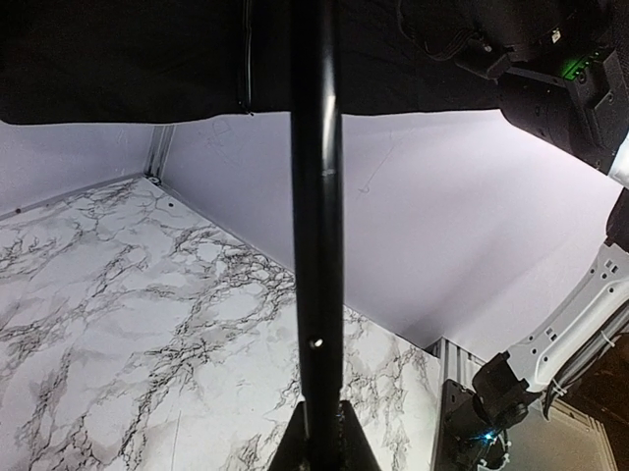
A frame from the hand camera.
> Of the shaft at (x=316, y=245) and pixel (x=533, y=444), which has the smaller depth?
the shaft at (x=316, y=245)
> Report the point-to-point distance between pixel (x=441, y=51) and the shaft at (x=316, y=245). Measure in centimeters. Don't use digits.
fifteen centimetres
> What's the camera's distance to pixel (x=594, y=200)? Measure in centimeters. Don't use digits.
forty-four centimetres
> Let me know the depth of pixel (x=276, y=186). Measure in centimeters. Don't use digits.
sixty-two centimetres
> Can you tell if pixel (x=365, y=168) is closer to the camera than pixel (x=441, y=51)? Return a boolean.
false
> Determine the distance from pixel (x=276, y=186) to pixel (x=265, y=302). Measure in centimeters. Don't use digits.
twenty-three centimetres
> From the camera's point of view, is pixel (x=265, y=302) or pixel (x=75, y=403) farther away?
pixel (x=265, y=302)
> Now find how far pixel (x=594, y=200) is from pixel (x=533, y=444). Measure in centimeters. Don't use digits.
forty-five centimetres
